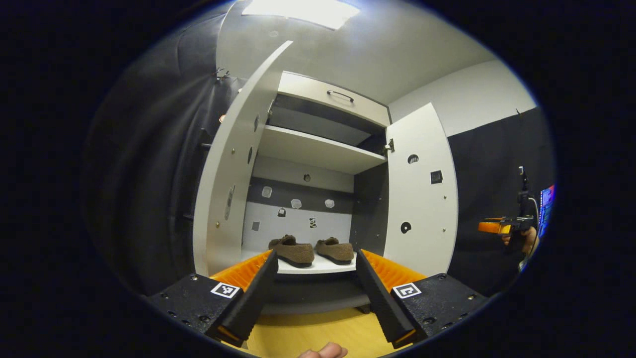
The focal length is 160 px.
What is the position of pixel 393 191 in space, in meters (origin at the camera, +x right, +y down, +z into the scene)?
(0.268, 0.034, 0.518)

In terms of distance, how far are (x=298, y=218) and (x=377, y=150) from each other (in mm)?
471

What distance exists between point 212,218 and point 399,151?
23.15 inches

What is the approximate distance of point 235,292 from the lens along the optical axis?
0.060 metres

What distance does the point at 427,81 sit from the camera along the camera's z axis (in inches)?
44.25

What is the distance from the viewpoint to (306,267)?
1.282 feet

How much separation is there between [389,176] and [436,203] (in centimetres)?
22.9

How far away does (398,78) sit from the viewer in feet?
4.097

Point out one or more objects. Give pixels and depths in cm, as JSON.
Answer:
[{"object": "top drawer", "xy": [333, 97], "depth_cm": 54.3}]

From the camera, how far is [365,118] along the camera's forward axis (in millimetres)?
580

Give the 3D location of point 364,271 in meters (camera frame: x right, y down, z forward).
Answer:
(0.040, 0.085, 0.111)

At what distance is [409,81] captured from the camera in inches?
48.38

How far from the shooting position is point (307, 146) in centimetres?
55.3

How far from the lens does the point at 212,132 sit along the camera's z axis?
0.631m

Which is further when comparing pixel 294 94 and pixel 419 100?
pixel 419 100

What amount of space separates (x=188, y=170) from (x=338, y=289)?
0.880 m

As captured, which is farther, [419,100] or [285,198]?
[419,100]

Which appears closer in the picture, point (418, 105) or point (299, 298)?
point (299, 298)
